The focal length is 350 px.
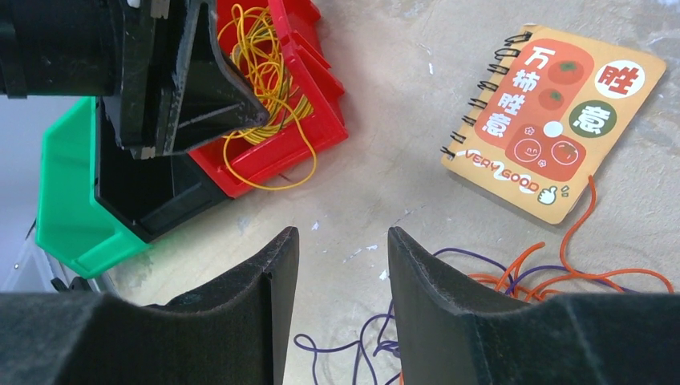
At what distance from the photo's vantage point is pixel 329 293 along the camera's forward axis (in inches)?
10.55

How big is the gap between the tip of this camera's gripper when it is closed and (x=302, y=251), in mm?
146

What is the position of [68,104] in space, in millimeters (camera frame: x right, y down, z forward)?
(-415, -140, 514)

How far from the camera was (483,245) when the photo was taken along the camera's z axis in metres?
0.218

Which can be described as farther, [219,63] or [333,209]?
[333,209]

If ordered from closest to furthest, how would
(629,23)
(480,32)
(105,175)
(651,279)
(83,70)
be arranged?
1. (83,70)
2. (651,279)
3. (629,23)
4. (480,32)
5. (105,175)

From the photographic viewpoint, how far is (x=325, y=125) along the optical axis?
25.1cm

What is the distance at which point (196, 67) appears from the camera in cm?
18.1

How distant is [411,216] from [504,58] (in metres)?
0.120

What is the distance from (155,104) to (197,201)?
0.151 m

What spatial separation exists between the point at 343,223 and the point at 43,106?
0.509m

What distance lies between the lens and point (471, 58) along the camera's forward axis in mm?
246

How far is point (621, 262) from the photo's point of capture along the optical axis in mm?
182

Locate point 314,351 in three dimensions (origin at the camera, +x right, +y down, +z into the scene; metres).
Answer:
(-0.024, 0.117, 0.264)

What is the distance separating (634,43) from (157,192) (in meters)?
0.414

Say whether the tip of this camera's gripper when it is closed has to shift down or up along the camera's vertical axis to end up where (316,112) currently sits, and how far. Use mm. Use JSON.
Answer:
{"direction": "up", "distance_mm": 76}

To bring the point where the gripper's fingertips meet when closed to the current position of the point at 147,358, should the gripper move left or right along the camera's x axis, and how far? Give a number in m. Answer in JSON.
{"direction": "left", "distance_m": 0.023}

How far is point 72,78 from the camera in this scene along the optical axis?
14.7cm

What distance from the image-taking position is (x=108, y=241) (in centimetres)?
36.2

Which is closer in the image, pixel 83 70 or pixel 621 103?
pixel 83 70

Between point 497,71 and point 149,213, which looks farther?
point 149,213

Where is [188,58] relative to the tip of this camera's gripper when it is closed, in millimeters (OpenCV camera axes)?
(-71, -80, 9)

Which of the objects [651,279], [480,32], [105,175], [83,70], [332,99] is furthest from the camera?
[105,175]

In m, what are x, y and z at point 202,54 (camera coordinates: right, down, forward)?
(-0.072, -0.072, 0.173)

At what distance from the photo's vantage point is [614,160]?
0.628 ft

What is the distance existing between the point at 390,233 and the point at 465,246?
10.3cm

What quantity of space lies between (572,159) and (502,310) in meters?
0.168
